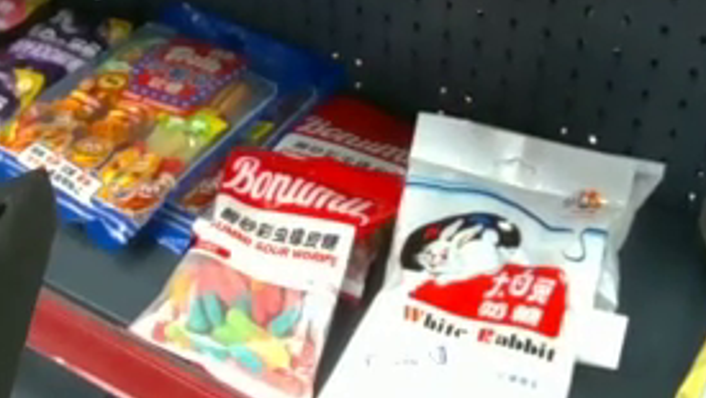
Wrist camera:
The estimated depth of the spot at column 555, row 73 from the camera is 0.61 meters.
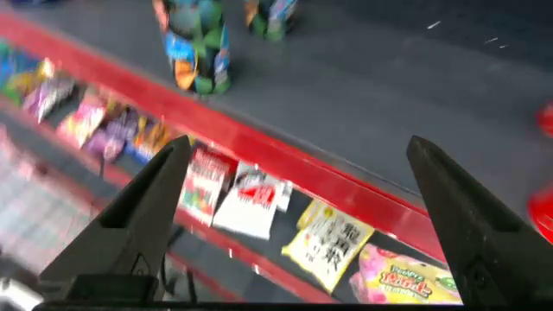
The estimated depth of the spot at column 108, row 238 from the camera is 0.07 meters.
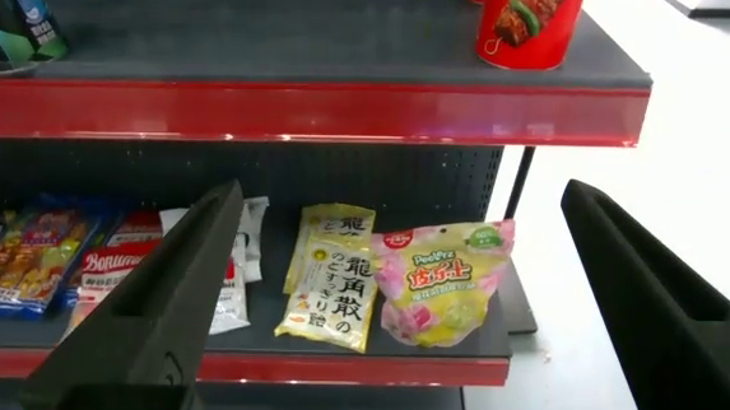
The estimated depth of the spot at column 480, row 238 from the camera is 0.50 meters.
